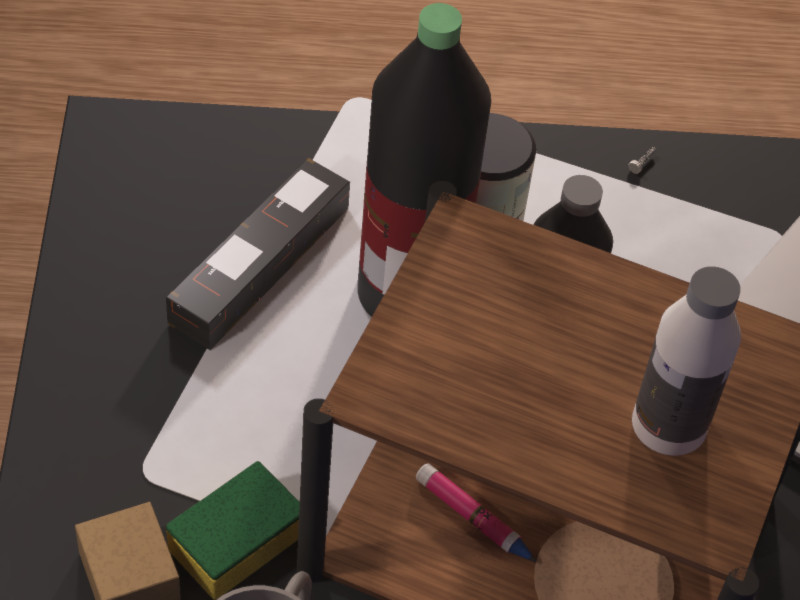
Estimate how far from the lens the bottle at (689, 364) is. Give it in m. 1.09
Estimate how far from the lens point (86, 481) is. Give it in m. 1.37
Estimate how far from the lens the box at (257, 253) is. Give it in m. 1.47
Estimate how far from the lens the sponge at (235, 529) is. Give it in m. 1.31
Estimate how far from the lens point (587, 530) is. Give it in m. 1.36
Estimate how far from the lens point (686, 542) is. Give it in m. 1.13
which of point (293, 526) and point (662, 43) does the camera see from farther away point (662, 43)
